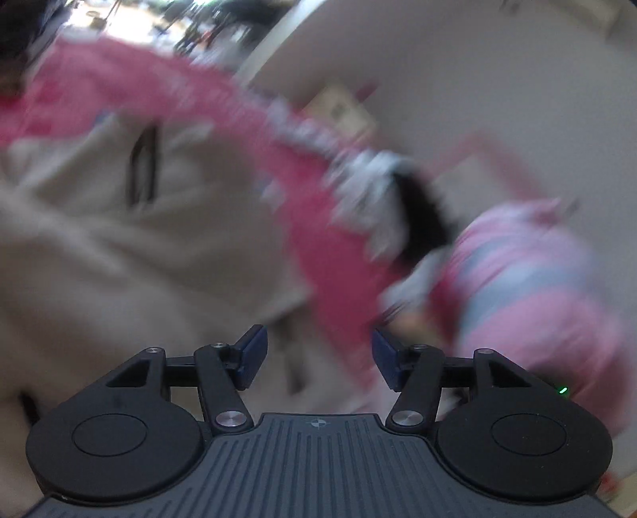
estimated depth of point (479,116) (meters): 1.39
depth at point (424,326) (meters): 0.58
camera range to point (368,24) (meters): 1.35
